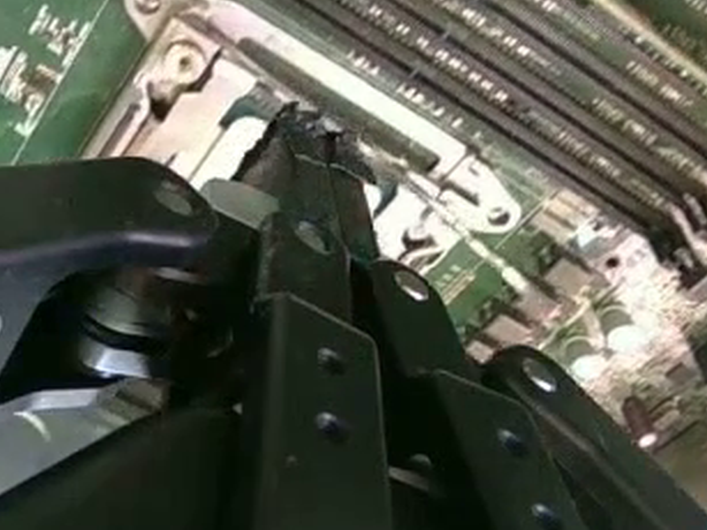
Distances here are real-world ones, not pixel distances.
Kindly provide the distance between the spot at 583,1 and the spot at 233,422.
Answer:
13.2cm
For this image, determine the depth of the spot at 687,307.
Answer:
23.8cm
Can you see whether the spot at 284,127 or the spot at 233,422 is farther from the camera?
Answer:
The spot at 284,127
